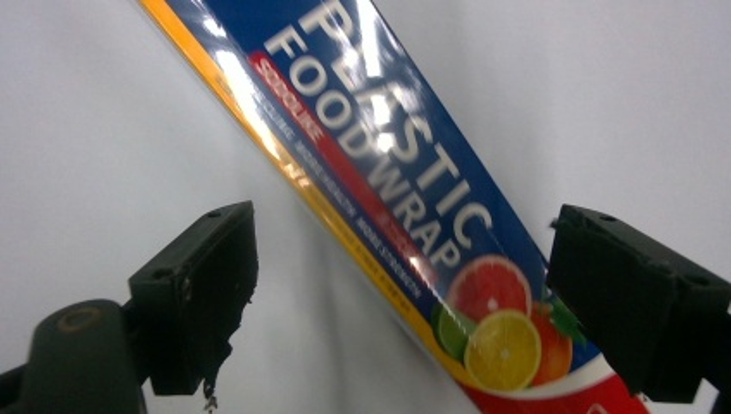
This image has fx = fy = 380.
(1) How far from the camera would you say the point at <73, 302> is? I need it in inches. Number only.
Solution: 6
(2) what is distance of the point at <333, 21> to the camera
I need it in inches. Number only.
Solution: 4
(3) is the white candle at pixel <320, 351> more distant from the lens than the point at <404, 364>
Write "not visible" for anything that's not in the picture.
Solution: not visible
